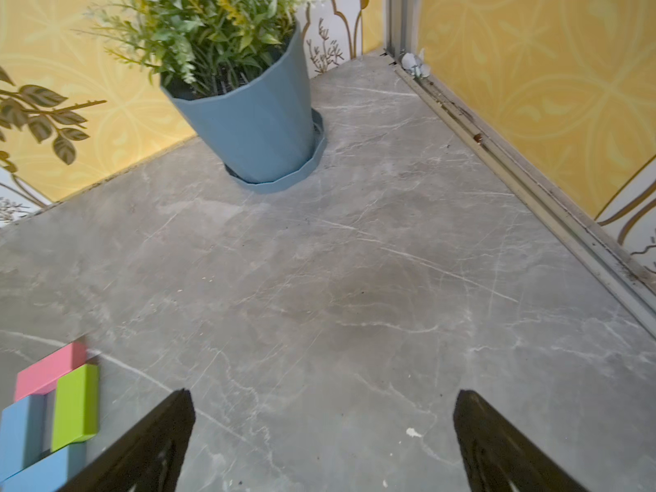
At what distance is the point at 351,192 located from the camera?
0.32 meters

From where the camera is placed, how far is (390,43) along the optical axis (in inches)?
17.79

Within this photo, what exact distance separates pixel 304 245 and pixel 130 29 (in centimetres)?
21.7

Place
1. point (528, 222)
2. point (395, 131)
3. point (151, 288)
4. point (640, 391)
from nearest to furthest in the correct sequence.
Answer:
point (640, 391), point (528, 222), point (151, 288), point (395, 131)

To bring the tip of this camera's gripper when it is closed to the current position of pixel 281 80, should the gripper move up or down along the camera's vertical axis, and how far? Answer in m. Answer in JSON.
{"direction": "up", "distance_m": 0.182}

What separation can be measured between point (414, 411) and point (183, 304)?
0.775 feet

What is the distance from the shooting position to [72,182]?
0.42m

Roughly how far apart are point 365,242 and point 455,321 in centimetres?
10.3

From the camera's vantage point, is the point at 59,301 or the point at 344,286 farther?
the point at 59,301

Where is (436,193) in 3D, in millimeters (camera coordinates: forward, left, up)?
(295, -112, 51)

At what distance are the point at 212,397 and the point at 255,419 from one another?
4.4cm

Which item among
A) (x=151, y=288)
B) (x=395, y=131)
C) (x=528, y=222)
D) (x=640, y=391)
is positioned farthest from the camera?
(x=395, y=131)

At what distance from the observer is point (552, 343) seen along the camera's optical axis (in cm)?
21.6

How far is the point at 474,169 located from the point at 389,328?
0.604 ft

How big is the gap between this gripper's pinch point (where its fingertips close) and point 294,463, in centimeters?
15.3

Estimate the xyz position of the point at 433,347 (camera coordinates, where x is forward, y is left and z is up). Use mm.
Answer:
(228, -85, -77)

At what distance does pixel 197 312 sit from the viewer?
27.8cm

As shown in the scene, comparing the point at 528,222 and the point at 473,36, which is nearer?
the point at 528,222

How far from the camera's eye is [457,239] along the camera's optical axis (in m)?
0.27

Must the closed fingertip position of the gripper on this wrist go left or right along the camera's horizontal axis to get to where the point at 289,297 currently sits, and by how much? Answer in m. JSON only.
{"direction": "left", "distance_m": 0.035}

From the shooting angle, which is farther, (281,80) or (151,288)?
(151,288)

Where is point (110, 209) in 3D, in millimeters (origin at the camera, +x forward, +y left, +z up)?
(375, 304, 47)

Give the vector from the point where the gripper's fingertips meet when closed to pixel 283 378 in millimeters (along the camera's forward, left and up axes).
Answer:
(140, 35, -54)

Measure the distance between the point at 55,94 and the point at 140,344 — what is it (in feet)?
1.06

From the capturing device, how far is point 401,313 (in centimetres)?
24.5

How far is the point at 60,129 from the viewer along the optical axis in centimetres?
36.7

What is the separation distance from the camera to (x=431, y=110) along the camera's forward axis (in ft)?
1.15
